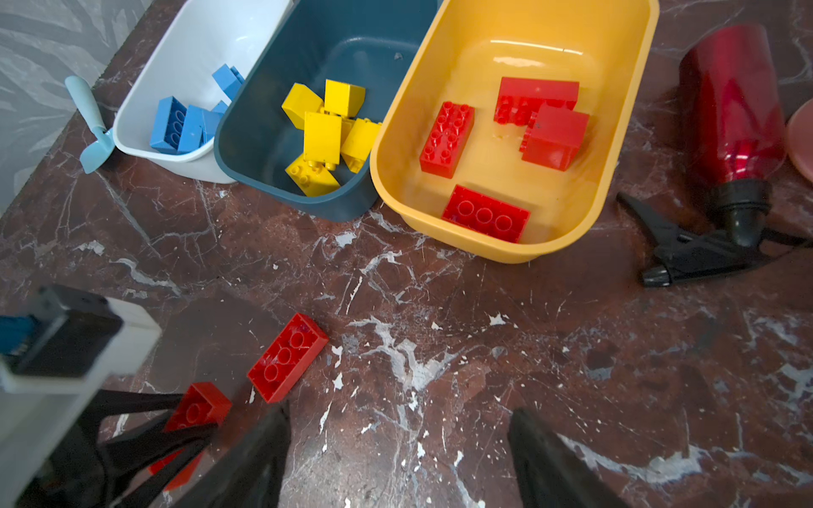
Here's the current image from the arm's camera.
**Question:** how far ahead along the gripper direction is the red brick near 200,404
Use a full sentence.
**Answer:** The forward distance from the fingertips along the gripper's axis to the red brick near 200,404 is 9.3 cm.

**Question:** Should the jaws be shifted right to match up with the red brick near 200,404? Yes or no?
**Answer:** No

